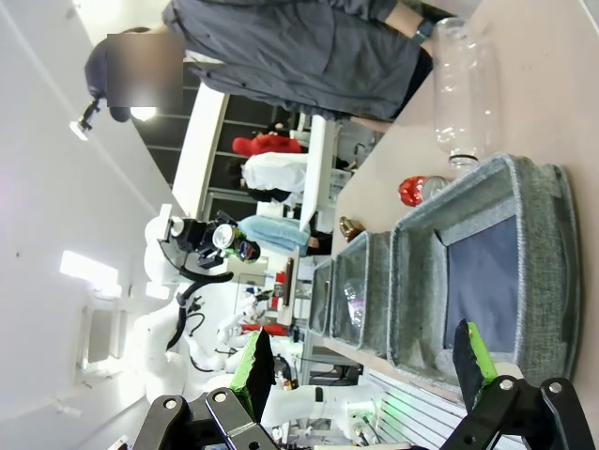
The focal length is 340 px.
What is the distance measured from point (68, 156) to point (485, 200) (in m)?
2.602

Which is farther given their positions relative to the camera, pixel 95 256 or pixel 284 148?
pixel 284 148

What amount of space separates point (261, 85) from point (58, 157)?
1973 millimetres

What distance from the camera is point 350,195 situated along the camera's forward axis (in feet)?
3.760

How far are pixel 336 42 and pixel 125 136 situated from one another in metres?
3.010

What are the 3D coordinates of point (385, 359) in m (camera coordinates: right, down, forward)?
(0.166, 0.257, 0.610)

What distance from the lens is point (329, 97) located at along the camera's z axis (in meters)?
0.784

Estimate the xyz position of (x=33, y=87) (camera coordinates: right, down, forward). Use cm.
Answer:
(-160.0, -84.6, 149.7)

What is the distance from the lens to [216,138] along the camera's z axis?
5764 millimetres

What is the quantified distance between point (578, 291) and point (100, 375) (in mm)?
3526

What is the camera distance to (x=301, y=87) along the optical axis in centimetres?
76.2

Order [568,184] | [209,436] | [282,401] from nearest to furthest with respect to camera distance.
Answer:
[209,436], [568,184], [282,401]

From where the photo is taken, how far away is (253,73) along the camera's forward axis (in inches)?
29.38

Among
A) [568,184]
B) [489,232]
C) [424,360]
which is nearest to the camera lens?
[568,184]

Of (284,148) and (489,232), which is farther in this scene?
(284,148)

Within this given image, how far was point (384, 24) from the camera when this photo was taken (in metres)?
0.624

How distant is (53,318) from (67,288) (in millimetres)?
282

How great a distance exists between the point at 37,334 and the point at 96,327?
95.7cm

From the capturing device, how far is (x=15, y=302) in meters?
1.523

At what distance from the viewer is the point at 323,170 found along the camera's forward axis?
2.152 m

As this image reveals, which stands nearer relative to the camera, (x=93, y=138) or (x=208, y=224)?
(x=208, y=224)

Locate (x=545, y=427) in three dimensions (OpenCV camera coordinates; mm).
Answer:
(71, 57, 66)

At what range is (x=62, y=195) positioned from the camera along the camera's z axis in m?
2.049
